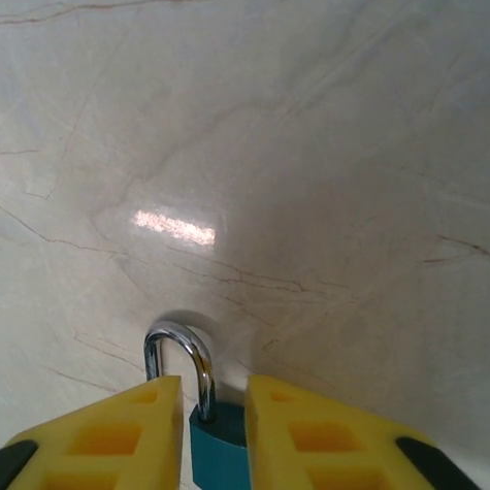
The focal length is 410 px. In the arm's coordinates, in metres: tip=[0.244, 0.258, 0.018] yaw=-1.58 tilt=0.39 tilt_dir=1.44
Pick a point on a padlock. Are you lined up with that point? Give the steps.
Padlock: pixel (217, 453)
Spot straight below the gripper: (219, 385)
Gap right in the picture: about 0.002 m
Gap up in the picture: about -0.015 m
Picture right, in the arm's axes = (cos(yaw), sin(yaw)) = (cos(-1.58), sin(-1.58)) = (-0.009, -1.000)
Picture up, in the arm's axes = (-sin(yaw), cos(yaw)) = (1.000, -0.009)
Move = gap right * picture right + gap up * picture up = 0.002 * (-0.009, -1.000) + (-0.015) * (1.000, -0.009) = (-0.015, -0.002) m
Goal = tip + move = (0.244, 0.258) + (-0.015, -0.002) = (0.229, 0.256) m
Distance to move = sqrt((-0.015)^2 + (-0.002)^2) = 0.015 m
Lined up (within 0.02 m)? 0.015 < 0.02, so yes
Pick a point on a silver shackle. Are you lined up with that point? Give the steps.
Silver shackle: pixel (182, 356)
Spot straight below the gripper: (219, 385)
Gap right in the picture: about -0.012 m
Gap up in the picture: about 0.002 m
Picture right, in the arm's axes = (cos(yaw), sin(yaw)) = (cos(-1.58), sin(-1.58)) = (-0.009, -1.000)
Picture up, in the arm's axes = (-sin(yaw), cos(yaw)) = (1.000, -0.009)
Move = gap right * picture right + gap up * picture up = -0.012 * (-0.009, -1.000) + 0.002 * (1.000, -0.009) = (0.002, 0.012) m
Goal = tip + move = (0.244, 0.258) + (0.002, 0.012) = (0.246, 0.270) m
Distance to move = sqrt(0.002^2 + 0.012^2) = 0.012 m
Lined up (within 0.02 m)? 0.012 < 0.02, so yes
